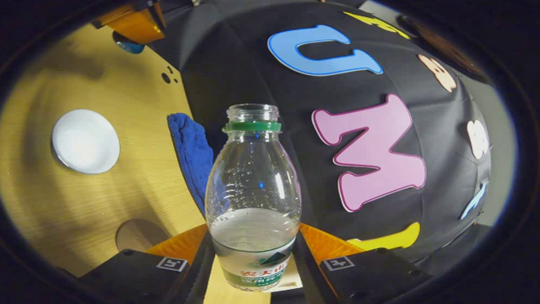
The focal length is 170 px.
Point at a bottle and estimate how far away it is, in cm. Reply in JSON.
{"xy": [253, 192], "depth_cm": 9.8}
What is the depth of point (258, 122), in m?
0.101
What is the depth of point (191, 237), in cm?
11.4
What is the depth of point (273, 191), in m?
0.100
